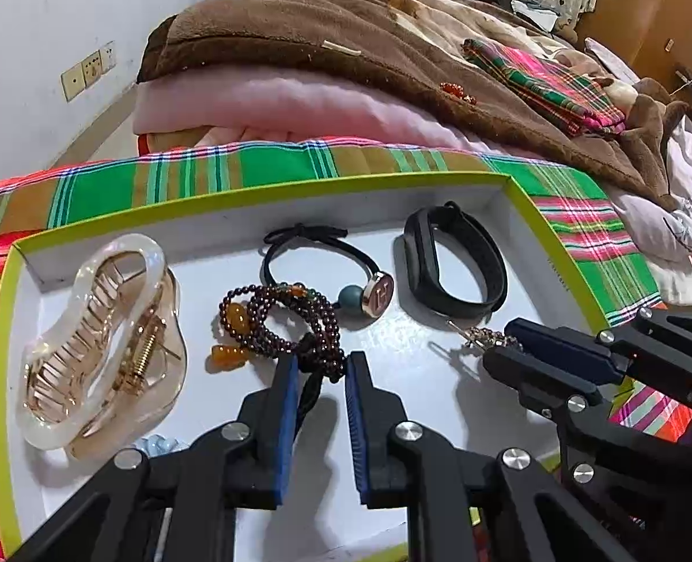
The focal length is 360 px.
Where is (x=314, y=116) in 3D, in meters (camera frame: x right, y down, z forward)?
(-0.028, -0.158, 0.314)

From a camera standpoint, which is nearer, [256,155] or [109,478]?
[109,478]

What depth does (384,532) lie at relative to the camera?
0.111 metres

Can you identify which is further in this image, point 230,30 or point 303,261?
point 230,30

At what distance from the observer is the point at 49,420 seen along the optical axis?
0.252ft

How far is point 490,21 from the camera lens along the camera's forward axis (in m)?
0.743

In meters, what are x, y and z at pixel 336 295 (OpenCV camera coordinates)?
(-0.004, 0.007, 0.165)

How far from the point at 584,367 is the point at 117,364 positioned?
0.173 metres

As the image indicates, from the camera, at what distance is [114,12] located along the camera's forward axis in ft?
2.222

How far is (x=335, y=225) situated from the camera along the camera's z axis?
0.597ft

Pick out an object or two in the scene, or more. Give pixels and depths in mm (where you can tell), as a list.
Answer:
- black wristband (457, 257): 193 mm
- folded plaid cloth (544, 83): 508 mm
- dark bead bracelet (284, 325)
- gold beaded hair clip (480, 336): 160 mm

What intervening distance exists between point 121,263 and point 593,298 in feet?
0.744

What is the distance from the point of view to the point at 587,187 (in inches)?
11.42

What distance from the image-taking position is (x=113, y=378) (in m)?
0.089

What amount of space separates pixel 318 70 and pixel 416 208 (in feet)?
0.680

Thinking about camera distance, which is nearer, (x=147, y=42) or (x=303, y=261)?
(x=303, y=261)

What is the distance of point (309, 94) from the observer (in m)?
0.303

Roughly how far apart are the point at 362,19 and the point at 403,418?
50.7cm
